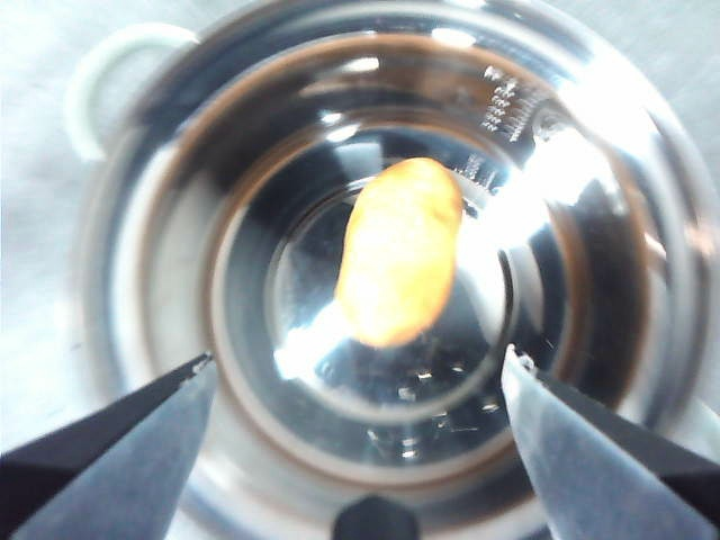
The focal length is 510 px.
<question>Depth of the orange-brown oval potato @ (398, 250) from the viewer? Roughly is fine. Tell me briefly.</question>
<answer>Its depth is about 8 inches.</answer>
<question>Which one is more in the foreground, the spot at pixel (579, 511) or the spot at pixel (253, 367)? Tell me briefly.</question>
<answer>The spot at pixel (579, 511) is in front.</answer>
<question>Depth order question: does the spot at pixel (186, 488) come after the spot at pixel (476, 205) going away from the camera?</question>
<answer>no</answer>
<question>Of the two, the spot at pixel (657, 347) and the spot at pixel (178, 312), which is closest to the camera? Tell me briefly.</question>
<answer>The spot at pixel (657, 347), it seems.</answer>
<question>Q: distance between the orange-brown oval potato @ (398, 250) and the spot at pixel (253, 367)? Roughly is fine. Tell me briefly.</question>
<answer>I'd say 4 inches.</answer>
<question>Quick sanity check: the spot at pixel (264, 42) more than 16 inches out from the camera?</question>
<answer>no</answer>
